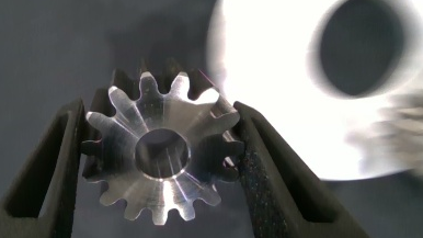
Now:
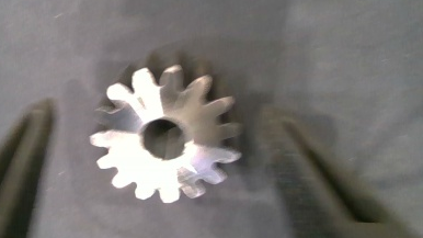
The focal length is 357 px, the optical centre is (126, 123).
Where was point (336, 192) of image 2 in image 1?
on the gripper
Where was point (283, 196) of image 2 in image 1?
on the gripper
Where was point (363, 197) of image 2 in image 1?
on the gripper
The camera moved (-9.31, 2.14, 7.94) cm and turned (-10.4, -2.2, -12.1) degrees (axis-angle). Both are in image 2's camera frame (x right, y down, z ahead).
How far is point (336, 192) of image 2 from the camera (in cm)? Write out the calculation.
Same point in image 1: it moves with the camera, so can't triangulate
Depth ≈ 8.6 cm
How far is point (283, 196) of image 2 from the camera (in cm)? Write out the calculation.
Same point in image 1: it moves with the camera, so can't triangulate
Depth ≈ 10.3 cm
